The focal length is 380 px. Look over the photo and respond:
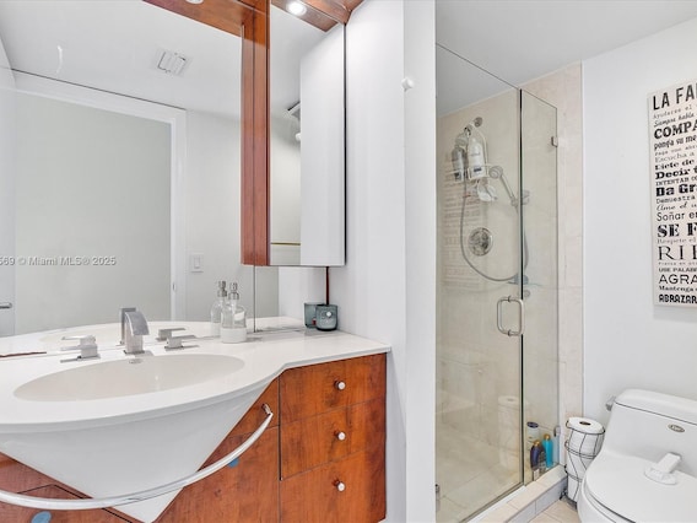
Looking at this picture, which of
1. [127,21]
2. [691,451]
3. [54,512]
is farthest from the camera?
[691,451]

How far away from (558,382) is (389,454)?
1.24 m

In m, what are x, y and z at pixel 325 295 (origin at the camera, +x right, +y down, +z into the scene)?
(-0.10, 0.14, 1.64)

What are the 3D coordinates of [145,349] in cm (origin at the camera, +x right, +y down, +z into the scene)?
(-65, 28, 123)

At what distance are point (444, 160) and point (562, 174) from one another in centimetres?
98

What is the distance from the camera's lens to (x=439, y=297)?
1.44 metres

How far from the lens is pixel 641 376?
5.85ft

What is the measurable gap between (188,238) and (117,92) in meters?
0.51

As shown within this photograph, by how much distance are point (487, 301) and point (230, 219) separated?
3.79 feet

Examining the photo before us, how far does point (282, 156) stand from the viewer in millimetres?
1438

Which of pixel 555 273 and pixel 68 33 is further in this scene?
pixel 555 273

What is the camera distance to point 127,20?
124 cm

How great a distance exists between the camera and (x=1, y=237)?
1088mm

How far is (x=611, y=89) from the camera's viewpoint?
1.88 m

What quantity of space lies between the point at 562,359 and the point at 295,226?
161cm

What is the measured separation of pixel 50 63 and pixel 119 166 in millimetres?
334

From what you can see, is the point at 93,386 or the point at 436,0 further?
the point at 436,0

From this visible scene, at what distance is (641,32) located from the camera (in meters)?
1.73

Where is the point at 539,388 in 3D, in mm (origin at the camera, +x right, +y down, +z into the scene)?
(985, 655, 1968)

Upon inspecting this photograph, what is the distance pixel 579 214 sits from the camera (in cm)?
200

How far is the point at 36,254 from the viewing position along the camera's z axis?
3.70 ft

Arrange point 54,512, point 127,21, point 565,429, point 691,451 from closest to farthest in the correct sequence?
point 54,512 → point 127,21 → point 691,451 → point 565,429

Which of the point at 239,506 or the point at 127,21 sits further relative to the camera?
the point at 127,21
